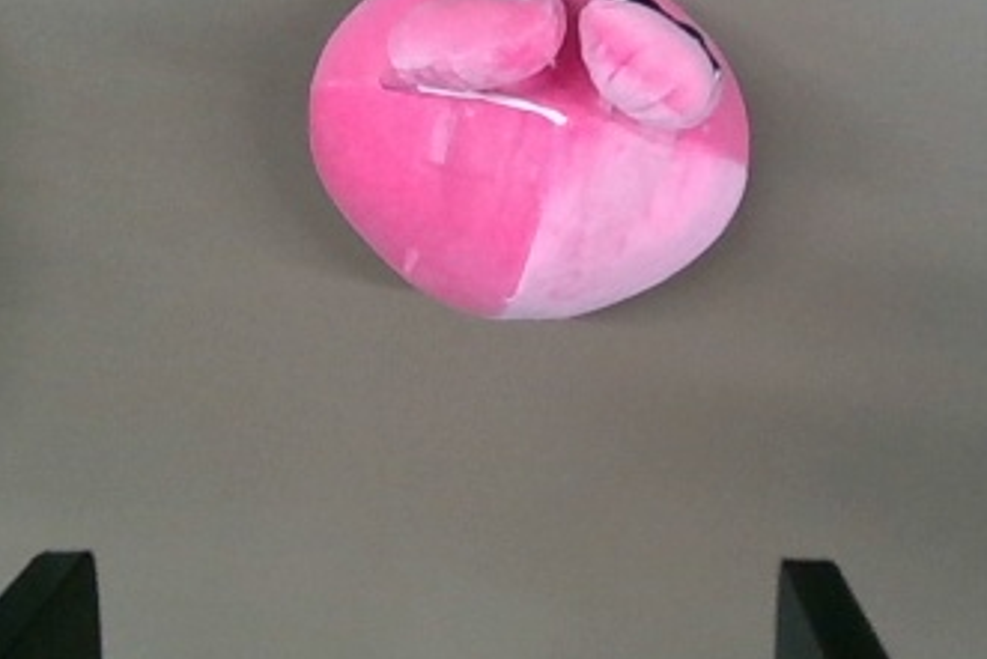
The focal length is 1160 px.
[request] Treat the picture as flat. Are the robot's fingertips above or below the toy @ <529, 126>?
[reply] In the picture, the robot's fingertips are below the toy @ <529, 126>.
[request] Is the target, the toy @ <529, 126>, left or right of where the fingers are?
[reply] That's right.
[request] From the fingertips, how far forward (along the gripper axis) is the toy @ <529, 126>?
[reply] 270mm or so.
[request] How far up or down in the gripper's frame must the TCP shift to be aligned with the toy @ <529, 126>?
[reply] You'd move 44mm up.
